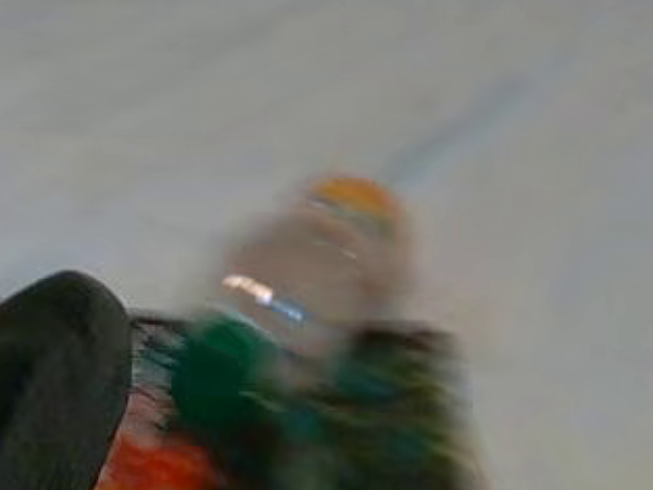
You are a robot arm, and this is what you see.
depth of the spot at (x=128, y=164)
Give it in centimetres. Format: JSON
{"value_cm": 44.2}

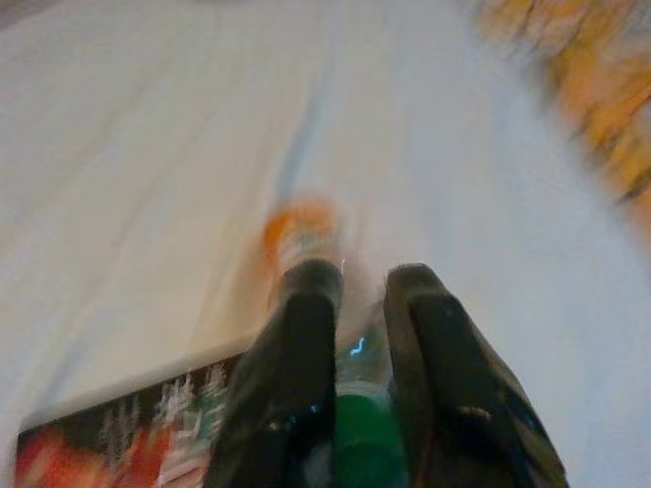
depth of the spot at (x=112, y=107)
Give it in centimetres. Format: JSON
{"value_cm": 46.3}

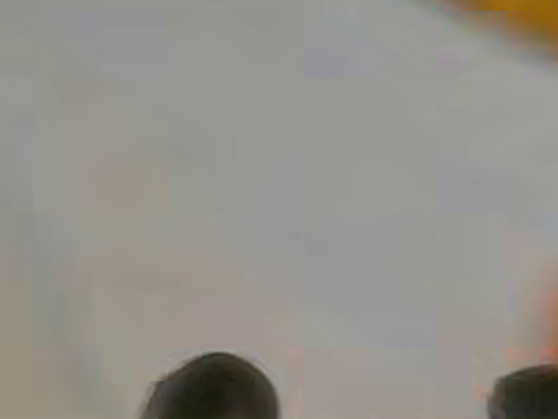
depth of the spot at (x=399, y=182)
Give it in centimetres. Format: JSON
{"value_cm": 40.4}

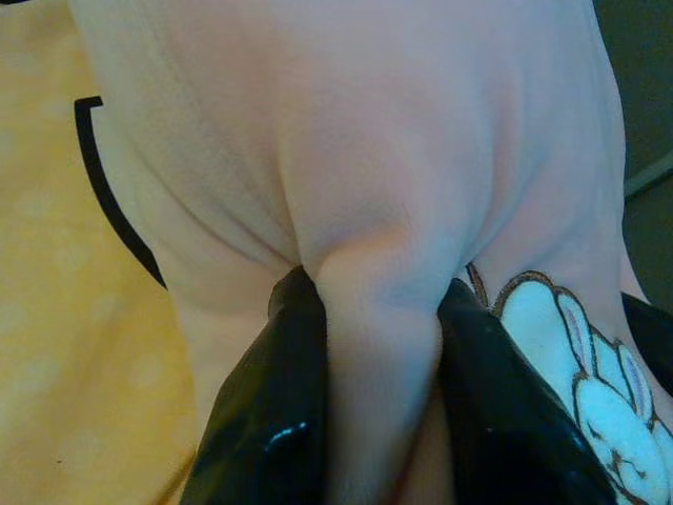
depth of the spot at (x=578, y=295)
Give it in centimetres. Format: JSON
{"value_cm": 12.6}

